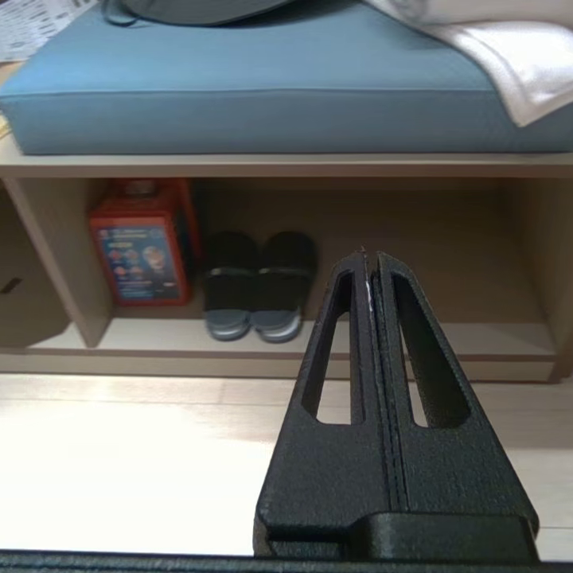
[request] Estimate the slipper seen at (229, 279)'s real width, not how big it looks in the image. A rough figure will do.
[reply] ~4 inches
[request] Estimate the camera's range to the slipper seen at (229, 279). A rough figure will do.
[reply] ~38 inches
